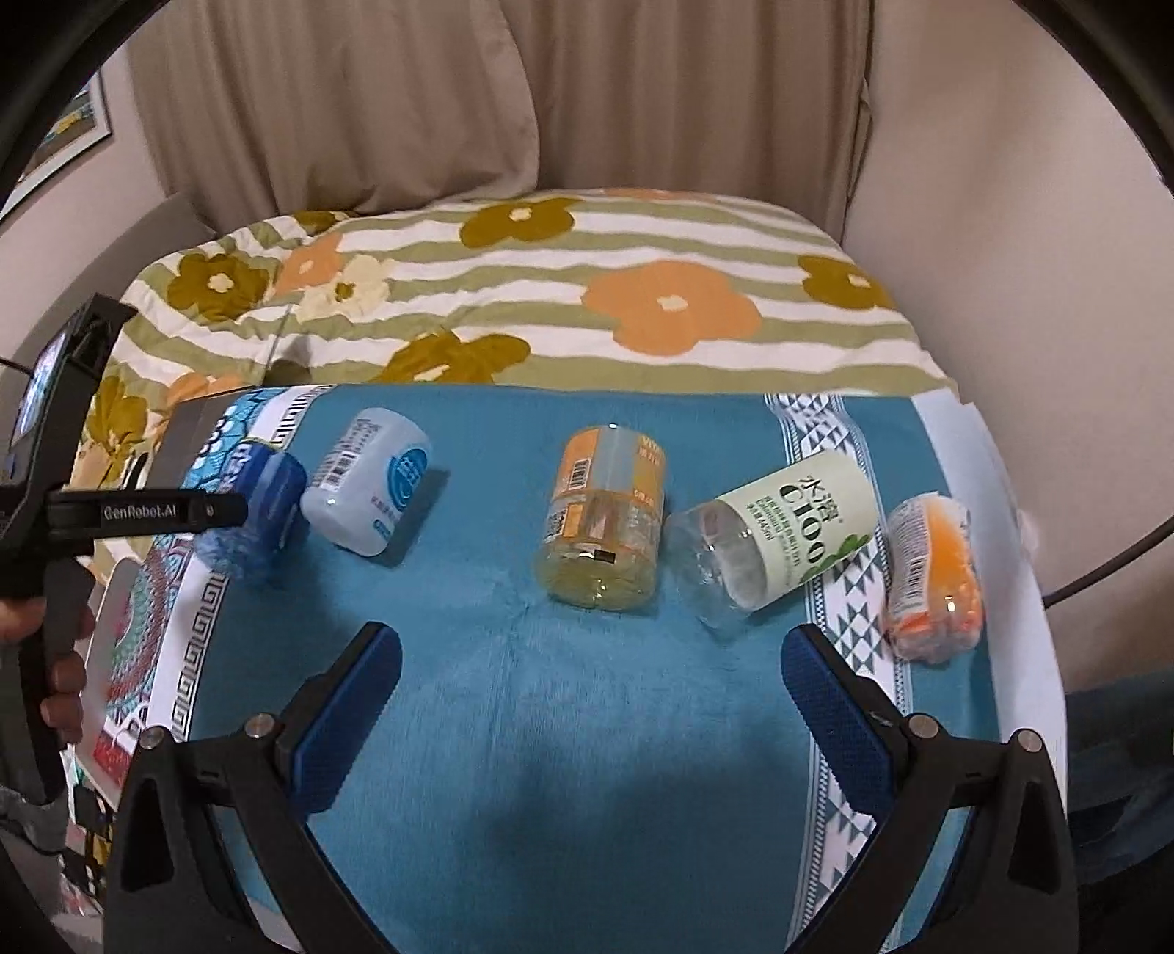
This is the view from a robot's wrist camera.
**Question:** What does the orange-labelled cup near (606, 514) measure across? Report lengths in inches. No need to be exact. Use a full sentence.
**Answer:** The orange-labelled cup near (606, 514) is roughly 2 inches across.

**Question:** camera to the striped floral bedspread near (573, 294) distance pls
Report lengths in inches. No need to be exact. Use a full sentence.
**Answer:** Relative to the camera, the striped floral bedspread near (573, 294) sits at a depth of 28 inches.

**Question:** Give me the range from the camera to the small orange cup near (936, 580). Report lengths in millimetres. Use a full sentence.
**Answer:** From where the picture was taken, the small orange cup near (936, 580) is about 182 millimetres away.

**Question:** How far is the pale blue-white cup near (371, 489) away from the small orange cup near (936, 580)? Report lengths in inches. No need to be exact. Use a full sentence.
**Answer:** The straight-line distance between the pale blue-white cup near (371, 489) and the small orange cup near (936, 580) is 12 inches.

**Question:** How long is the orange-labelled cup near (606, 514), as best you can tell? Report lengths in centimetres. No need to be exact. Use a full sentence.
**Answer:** The estimated length of the orange-labelled cup near (606, 514) is 10 centimetres.

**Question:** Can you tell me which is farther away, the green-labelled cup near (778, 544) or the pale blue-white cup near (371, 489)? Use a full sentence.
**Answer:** Given the green-labelled cup near (778, 544) and the pale blue-white cup near (371, 489), the farther one from the lens is the pale blue-white cup.

